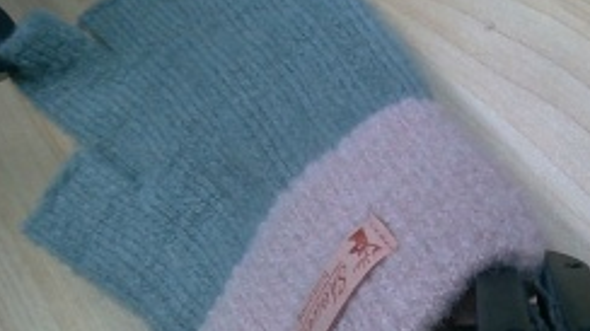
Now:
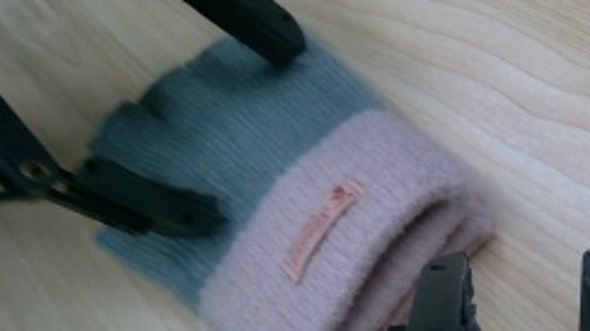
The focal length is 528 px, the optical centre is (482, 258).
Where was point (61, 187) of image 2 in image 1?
moved
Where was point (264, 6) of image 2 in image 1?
moved
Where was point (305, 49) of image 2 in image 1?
moved
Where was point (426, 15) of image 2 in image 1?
[504, 16]
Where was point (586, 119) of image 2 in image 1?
out of view
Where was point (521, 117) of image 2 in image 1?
out of view
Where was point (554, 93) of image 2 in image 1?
out of view
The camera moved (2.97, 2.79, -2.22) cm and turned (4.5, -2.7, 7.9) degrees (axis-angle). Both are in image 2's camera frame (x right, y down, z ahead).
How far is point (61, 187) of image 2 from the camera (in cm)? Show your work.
In image 1: it moved, so can't triangulate
Depth ≈ 14.3 cm
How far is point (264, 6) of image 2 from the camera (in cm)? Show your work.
In image 1: it moved, so can't triangulate
Depth ≈ 18.2 cm
